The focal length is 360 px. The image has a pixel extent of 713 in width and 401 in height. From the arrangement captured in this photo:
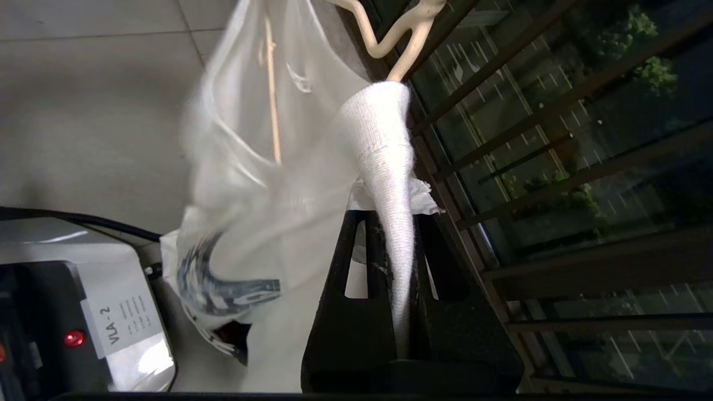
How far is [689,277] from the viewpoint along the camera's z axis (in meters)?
0.533

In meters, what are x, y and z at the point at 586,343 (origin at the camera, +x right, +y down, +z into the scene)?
(0.453, 0.280, 0.700)

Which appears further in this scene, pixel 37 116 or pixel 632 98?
pixel 37 116

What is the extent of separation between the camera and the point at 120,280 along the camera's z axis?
0.623 m

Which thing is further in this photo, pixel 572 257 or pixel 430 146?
pixel 430 146

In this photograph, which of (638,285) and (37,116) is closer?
(638,285)

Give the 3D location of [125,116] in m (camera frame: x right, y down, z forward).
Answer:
(-0.614, -0.226, 0.945)

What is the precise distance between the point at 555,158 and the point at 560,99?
105 millimetres

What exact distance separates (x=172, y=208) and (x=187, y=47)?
1.642ft

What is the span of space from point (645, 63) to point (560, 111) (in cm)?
13.4

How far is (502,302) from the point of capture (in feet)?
2.728

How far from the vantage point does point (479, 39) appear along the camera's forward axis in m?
0.698

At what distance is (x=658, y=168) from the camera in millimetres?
535

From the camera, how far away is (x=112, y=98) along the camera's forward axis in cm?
94.7

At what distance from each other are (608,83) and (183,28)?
1113mm

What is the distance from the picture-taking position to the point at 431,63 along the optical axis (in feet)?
2.645

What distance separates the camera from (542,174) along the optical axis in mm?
682

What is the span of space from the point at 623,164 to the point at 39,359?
0.950 meters

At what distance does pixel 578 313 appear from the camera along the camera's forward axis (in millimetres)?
709

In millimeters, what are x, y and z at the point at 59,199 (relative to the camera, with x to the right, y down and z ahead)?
(-694, -4, 831)

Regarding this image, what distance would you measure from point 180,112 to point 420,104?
2.165 ft
